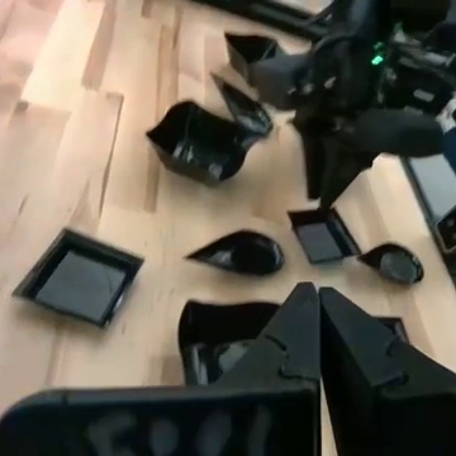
### Between the teardrop plate at pixel (x=241, y=252) and the square plate at pixel (x=79, y=276), which is further from where the shot was taken? Return JSON.
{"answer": "teardrop plate"}

### how long is the thing, the teardrop plate at pixel (x=241, y=252)
Answer in centimeters. Return JSON.
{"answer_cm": 6.6}

